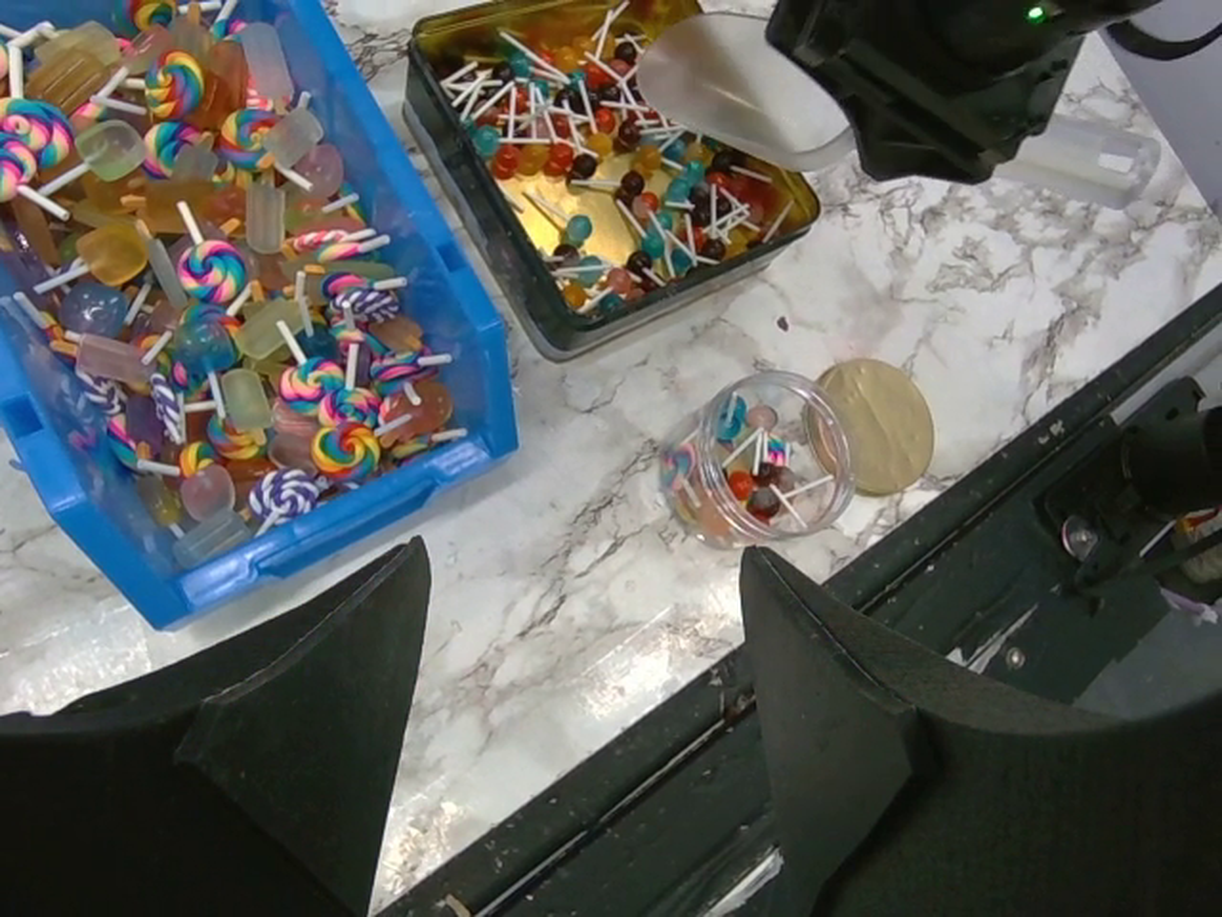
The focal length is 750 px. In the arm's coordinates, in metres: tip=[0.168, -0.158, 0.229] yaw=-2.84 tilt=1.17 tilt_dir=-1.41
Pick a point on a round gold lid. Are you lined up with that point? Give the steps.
Round gold lid: pixel (875, 400)
Where the gripper would land, going straight down: (453, 630)
Offset right in the picture ≈ 0.239 m
Offset up in the picture ≈ 0.140 m
Picture right, in the arm's axes = (cos(yaw), sin(yaw)) = (cos(-2.84), sin(-2.84)) = (-0.955, -0.297)
Picture up, in the arm's axes = (-sin(yaw), cos(yaw)) = (0.297, -0.955)
Move = offset right * picture right + offset up * picture up = 0.239 * (-0.955, -0.297) + 0.140 * (0.297, -0.955) = (-0.187, -0.205) m
Goal = tip + move = (0.168, -0.158) + (-0.187, -0.205) = (-0.019, -0.363) m
Length of the move = sqrt((-0.187)^2 + (-0.205)^2) = 0.277 m
Lined up (within 0.02 m)? 0.277 >= 0.02, so no
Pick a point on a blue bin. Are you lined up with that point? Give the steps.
Blue bin: pixel (52, 428)
Where the gripper would land, going straight down: (453, 630)
Offset right in the picture ≈ -0.133 m
Offset up in the picture ≈ 0.048 m
Picture right, in the arm's axes = (cos(yaw), sin(yaw)) = (cos(-2.84), sin(-2.84)) = (-0.955, -0.297)
Picture up, in the arm's axes = (-sin(yaw), cos(yaw)) = (0.297, -0.955)
Move = offset right * picture right + offset up * picture up = -0.133 * (-0.955, -0.297) + 0.048 * (0.297, -0.955) = (0.141, -0.006) m
Goal = tip + move = (0.168, -0.158) + (0.141, -0.006) = (0.309, -0.164) m
Length of the move = sqrt(0.141^2 + (-0.006)^2) = 0.141 m
Lined up (within 0.02 m)? 0.141 >= 0.02, so no
